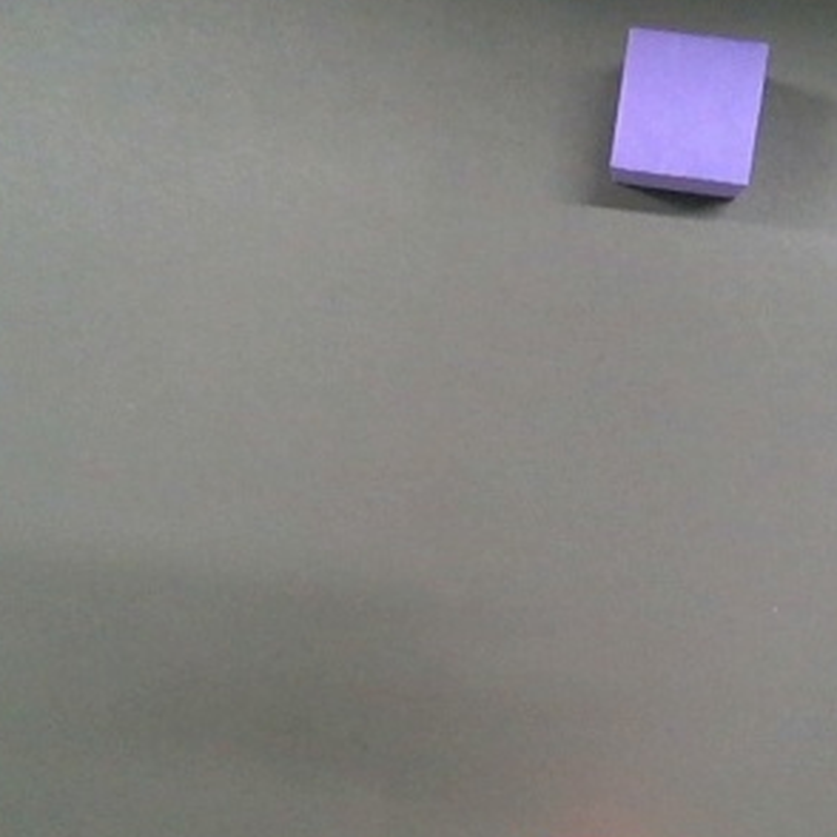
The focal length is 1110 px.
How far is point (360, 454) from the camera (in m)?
0.579
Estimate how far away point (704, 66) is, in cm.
47.5
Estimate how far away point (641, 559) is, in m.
0.576
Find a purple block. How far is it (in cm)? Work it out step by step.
Location: (693, 89)
Edge pixels: (677, 188), (699, 36)
Size in pixels = √((699 − 677)² + (188 − 36)²) = 154 px
Real size ≈ 6.5 cm
Depth = focal length × real size ÷ size in pixels = 1110 × 6.5 ÷ 154 = 46.9 cm
